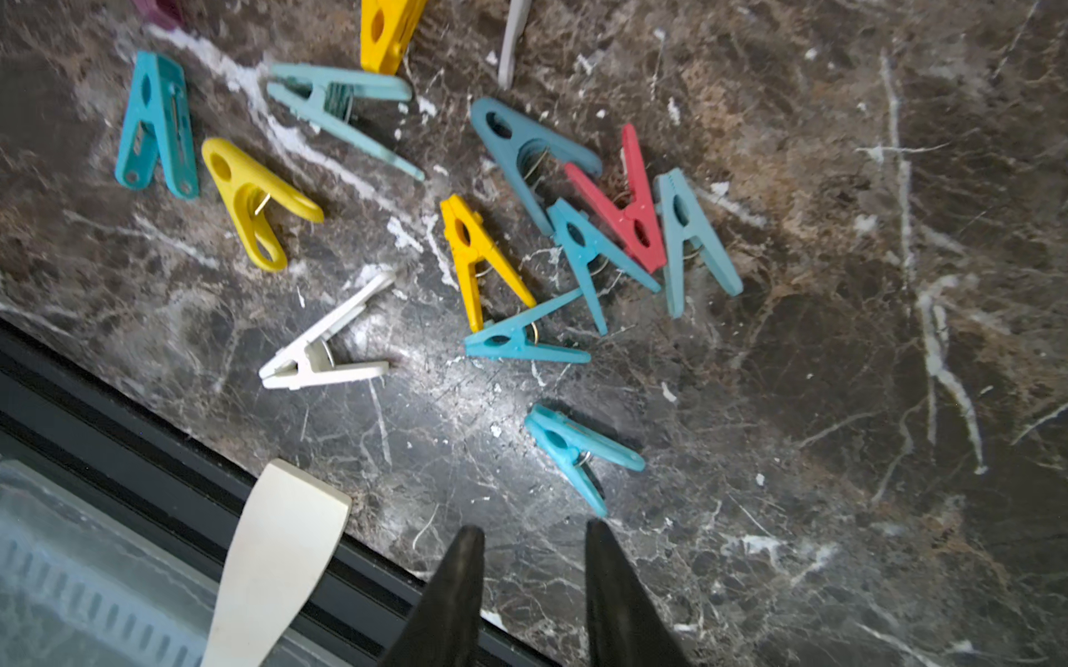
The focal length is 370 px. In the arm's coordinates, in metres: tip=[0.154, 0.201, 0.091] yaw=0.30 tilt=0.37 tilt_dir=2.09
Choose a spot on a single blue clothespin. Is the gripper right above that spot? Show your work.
Single blue clothespin: pixel (580, 453)
Going straight down, the gripper lands at: (548, 435)
Error right in the image ≈ 0.015 m
Error up in the image ≈ -0.013 m
Image right, in the arm's axes = (cos(yaw), sin(yaw)) = (cos(0.30), sin(0.30)) = (0.955, 0.296)
Image up, in the arm's axes = (-sin(yaw), cos(yaw)) = (-0.296, 0.955)
Move = error right × image right + error up × image up = 0.015 × (0.955, 0.296) + (-0.013) × (-0.296, 0.955) = (0.018, -0.008) m
New position = tip + move = (0.154, 0.201) + (0.018, -0.008) = (0.172, 0.193) m
Length of the move = √(0.018² + (-0.008)²) = 0.01970 m
Lined up (within 0.02 m)? 0.01970 < 0.02, so yes
